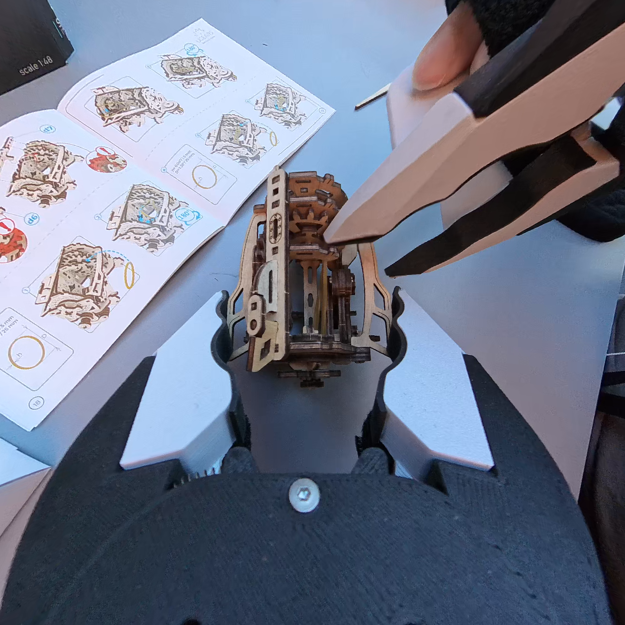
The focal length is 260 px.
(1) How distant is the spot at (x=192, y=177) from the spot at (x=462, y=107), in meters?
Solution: 0.171m
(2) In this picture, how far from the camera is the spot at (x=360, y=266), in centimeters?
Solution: 20.1cm
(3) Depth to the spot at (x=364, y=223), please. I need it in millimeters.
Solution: 105mm
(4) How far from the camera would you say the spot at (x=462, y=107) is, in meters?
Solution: 0.074m
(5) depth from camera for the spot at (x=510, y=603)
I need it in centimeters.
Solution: 3.8cm
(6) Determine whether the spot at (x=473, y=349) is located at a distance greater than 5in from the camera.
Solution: yes
